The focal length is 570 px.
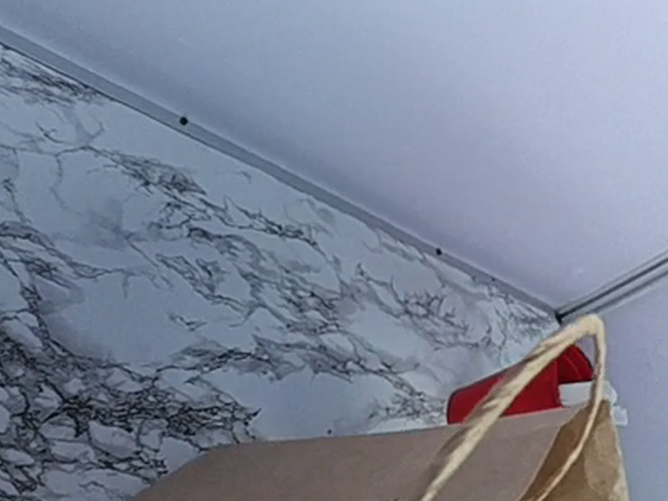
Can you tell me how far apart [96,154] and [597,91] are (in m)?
0.542

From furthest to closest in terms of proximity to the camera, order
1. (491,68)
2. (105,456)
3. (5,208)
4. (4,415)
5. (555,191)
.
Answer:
(555,191), (491,68), (5,208), (105,456), (4,415)

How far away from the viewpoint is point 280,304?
1.852 feet

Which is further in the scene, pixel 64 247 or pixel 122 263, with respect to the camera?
pixel 122 263

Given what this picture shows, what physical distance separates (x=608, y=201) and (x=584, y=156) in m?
0.116

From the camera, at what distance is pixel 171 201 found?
0.536 meters

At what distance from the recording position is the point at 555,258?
85.9 cm

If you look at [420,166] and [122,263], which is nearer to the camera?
[122,263]

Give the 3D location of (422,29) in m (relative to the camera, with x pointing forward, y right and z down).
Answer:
(0.533, 0.086, -0.220)

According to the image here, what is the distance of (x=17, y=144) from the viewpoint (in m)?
0.447

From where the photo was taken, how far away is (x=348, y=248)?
2.215 feet

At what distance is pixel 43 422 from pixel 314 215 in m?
0.393

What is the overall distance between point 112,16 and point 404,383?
1.635 feet

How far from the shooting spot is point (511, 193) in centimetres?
73.4

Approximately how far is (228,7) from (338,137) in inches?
8.12

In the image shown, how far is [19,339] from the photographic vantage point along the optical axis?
0.378 m

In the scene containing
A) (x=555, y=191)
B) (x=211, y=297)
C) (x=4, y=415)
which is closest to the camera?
(x=4, y=415)

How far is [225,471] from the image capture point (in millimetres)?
334

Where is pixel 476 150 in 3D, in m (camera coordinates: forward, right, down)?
(0.669, 0.173, -0.121)

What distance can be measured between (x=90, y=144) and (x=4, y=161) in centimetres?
9.1

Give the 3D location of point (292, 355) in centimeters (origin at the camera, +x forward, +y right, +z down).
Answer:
(54.2, -4.0, 10.0)

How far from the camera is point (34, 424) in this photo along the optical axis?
356 millimetres

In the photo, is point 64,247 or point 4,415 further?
point 64,247
